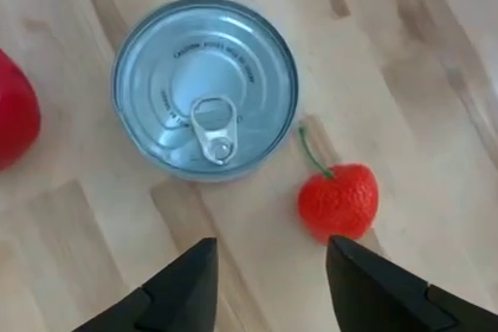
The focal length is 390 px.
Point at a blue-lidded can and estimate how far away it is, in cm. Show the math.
Pixel: (205, 76)
Endpoints: (153, 13), (260, 161)
Apparent size = √((260 - 153)² + (161 - 13)²) = 183 px
True size ≈ 8.5 cm
Distance = focal length · true size / apparent size = 390 · 8.5 / 183 = 18.1 cm
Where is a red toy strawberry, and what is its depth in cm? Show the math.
Pixel: (338, 194)
Endpoints: (303, 185), (378, 187)
Apparent size = √((378 - 303)² + (187 - 185)²) = 75 px
True size ≈ 3.5 cm
Distance = focal length · true size / apparent size = 390 · 3.5 / 75 = 18.2 cm
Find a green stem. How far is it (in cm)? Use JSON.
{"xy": [323, 169], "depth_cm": 19.2}
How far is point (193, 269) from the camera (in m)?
0.082
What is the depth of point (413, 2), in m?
0.222
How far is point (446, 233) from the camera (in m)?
0.212
